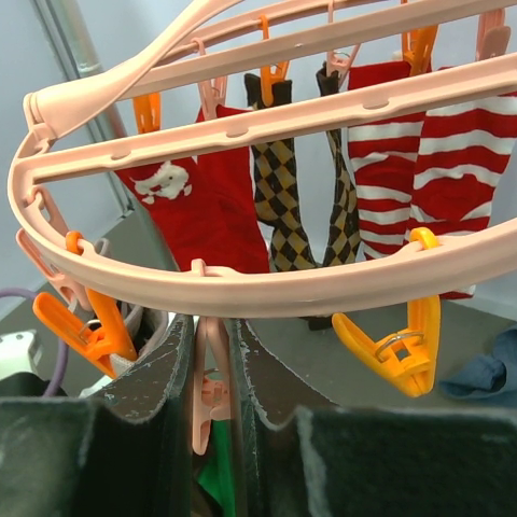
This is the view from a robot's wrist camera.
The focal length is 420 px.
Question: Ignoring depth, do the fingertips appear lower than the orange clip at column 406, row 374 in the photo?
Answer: No.

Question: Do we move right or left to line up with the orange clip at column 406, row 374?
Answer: Right, judging by the image.

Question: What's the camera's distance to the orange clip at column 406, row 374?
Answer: Its depth is about 6.6 in.

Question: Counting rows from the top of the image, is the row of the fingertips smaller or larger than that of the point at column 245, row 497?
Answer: The row number is smaller for the fingertips.

